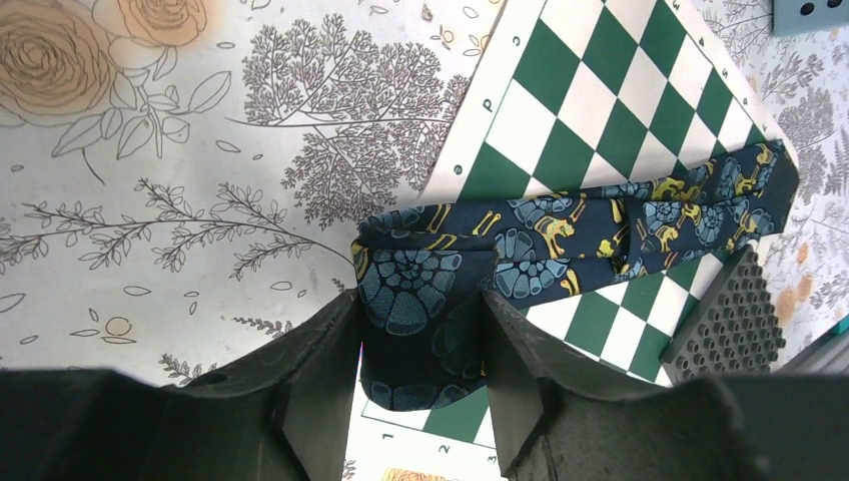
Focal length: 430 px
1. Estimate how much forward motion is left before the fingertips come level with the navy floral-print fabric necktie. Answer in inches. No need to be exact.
3
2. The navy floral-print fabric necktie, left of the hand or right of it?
right
